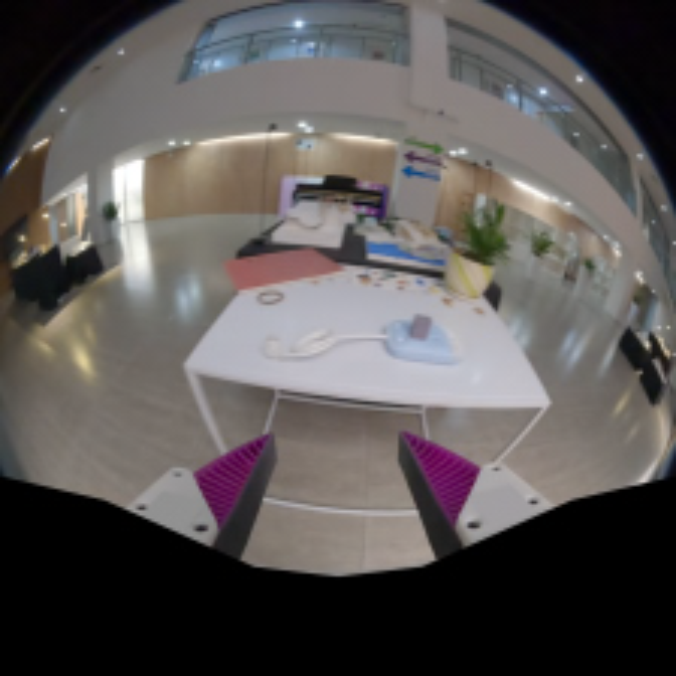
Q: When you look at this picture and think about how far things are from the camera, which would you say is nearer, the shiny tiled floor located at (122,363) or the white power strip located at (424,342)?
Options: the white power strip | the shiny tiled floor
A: the white power strip
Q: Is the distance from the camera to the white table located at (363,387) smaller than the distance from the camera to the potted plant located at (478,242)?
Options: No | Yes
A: Yes
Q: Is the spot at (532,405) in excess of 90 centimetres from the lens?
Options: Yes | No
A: No
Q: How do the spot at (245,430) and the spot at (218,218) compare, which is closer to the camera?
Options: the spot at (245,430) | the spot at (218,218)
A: the spot at (245,430)
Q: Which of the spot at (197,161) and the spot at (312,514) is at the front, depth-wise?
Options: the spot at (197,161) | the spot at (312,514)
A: the spot at (312,514)
